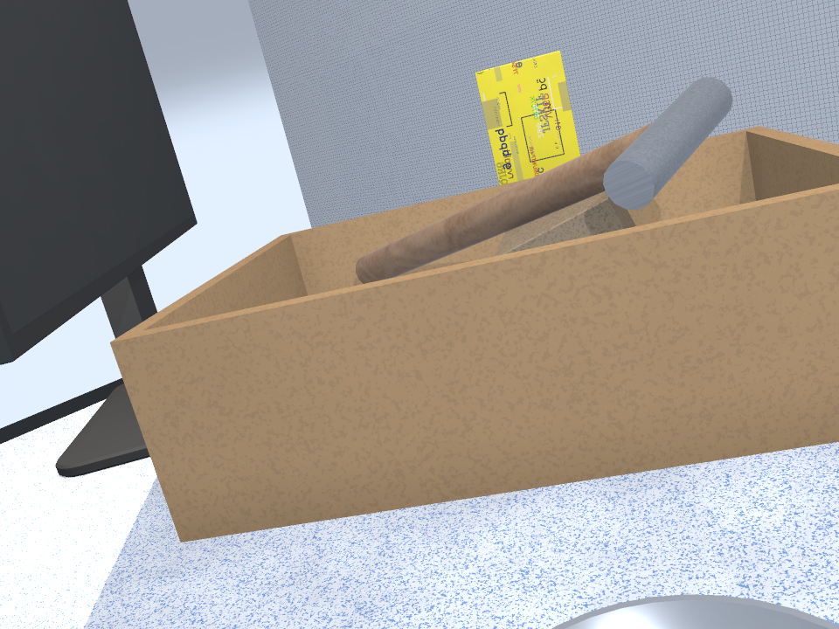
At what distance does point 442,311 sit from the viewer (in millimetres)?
398

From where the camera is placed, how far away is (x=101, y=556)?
463 mm

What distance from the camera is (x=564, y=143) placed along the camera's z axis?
68.5 cm

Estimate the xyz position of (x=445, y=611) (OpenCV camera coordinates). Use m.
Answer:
(0.011, 0.122, 0.335)

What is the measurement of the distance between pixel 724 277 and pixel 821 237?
4.5cm

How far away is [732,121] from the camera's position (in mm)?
3802

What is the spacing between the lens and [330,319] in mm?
407

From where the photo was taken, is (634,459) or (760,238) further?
(634,459)

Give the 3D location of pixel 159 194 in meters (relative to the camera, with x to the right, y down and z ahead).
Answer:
(-0.256, -0.118, 0.804)

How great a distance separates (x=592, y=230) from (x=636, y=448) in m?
0.13

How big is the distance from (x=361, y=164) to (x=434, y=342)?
5.18m

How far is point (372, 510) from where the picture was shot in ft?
1.42

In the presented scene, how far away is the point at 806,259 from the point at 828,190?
0.103 ft

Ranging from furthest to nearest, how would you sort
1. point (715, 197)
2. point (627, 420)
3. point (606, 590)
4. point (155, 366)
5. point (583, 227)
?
point (715, 197), point (583, 227), point (155, 366), point (627, 420), point (606, 590)

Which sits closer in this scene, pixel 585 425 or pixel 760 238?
pixel 760 238

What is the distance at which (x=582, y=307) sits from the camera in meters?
0.39

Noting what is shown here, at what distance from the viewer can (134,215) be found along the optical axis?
68.7 centimetres

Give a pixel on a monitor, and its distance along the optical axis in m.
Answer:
[81,190], 0.565 m
